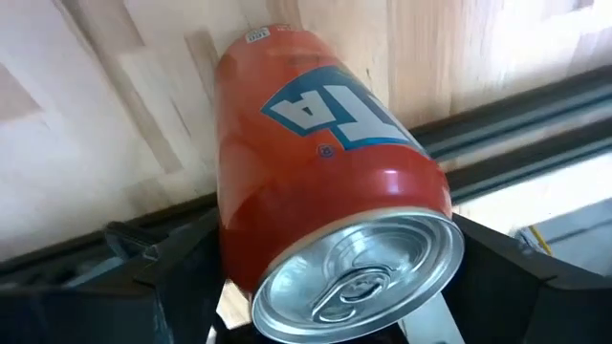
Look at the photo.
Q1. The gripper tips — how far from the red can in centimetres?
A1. around 4.4 centimetres

